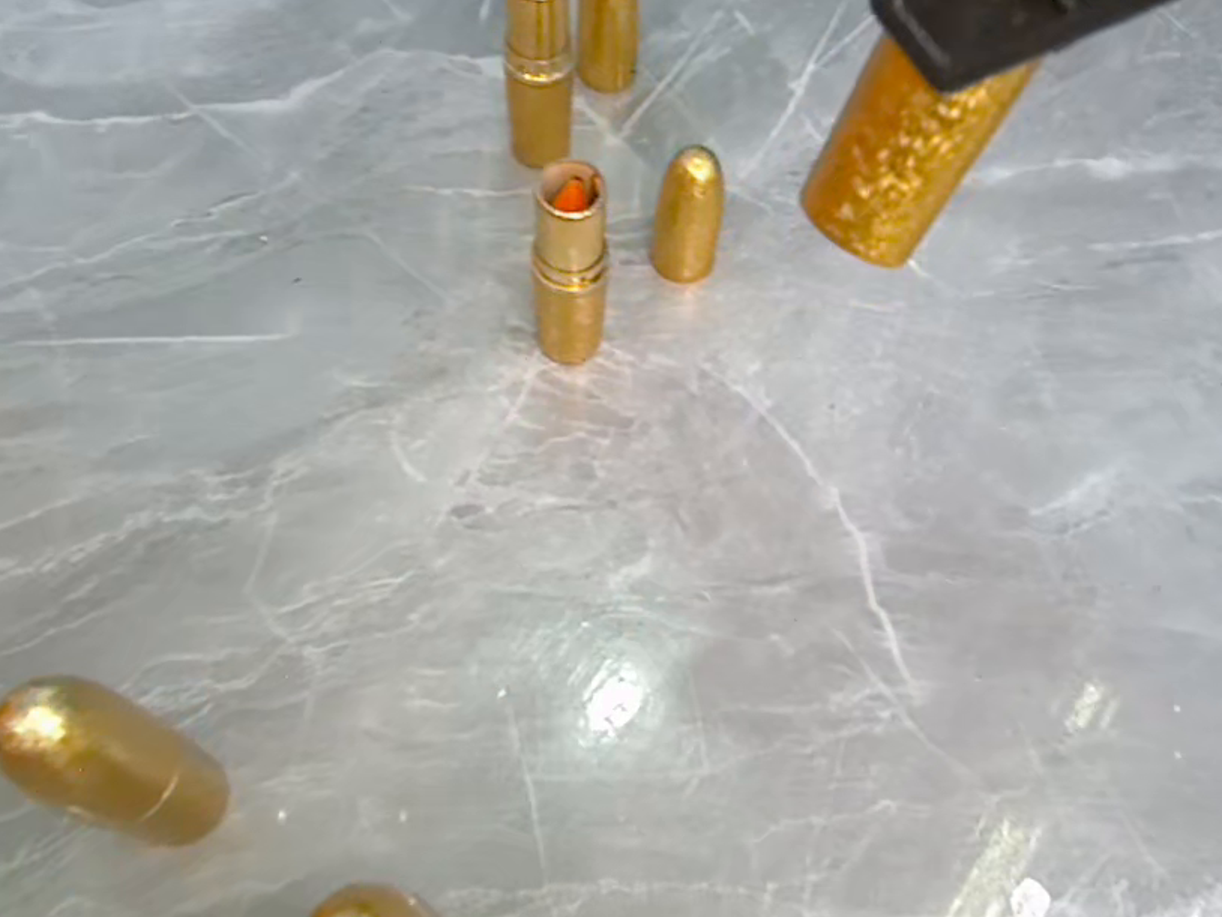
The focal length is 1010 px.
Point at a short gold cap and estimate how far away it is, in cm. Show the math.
Pixel: (691, 206)
Edge pixels: (677, 281), (701, 146)
Apparent span = √((701 - 677)² + (281 - 146)²) = 137 px
Real span ≈ 3.8 cm
Depth = focal length · real span / apparent span = 1010 · 3.8 / 137 = 28.0 cm
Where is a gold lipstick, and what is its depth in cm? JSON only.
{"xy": [910, 138], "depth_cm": 13.0}
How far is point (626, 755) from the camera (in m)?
0.23
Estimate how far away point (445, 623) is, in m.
0.24
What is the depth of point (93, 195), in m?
0.28
